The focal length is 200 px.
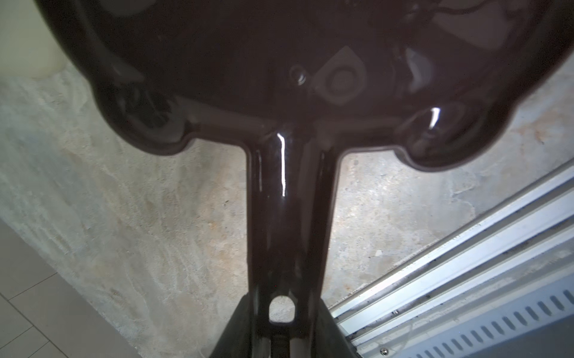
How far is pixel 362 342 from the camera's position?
263 millimetres

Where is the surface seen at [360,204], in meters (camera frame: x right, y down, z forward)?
(0.091, 0.014, 0.219)

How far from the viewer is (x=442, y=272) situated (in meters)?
0.218

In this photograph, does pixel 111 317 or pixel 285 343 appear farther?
pixel 111 317

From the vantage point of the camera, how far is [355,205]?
0.725 ft

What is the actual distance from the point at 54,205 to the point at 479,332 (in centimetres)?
60.9

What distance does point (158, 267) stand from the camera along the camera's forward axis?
1.014ft

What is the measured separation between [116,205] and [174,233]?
9.9 centimetres

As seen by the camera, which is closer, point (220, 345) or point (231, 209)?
point (220, 345)

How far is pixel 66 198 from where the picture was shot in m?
0.314

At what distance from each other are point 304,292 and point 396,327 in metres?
0.270

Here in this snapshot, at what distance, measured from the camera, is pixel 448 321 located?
0.747ft

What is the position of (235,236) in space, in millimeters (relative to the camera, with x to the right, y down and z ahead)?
(-56, 56, 264)

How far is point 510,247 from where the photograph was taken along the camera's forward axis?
0.198 metres

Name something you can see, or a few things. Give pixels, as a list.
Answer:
- dustpan (217, 62)

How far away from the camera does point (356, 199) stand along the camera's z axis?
21.9 cm

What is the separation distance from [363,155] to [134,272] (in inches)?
14.84

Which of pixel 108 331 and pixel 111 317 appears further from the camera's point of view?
pixel 108 331
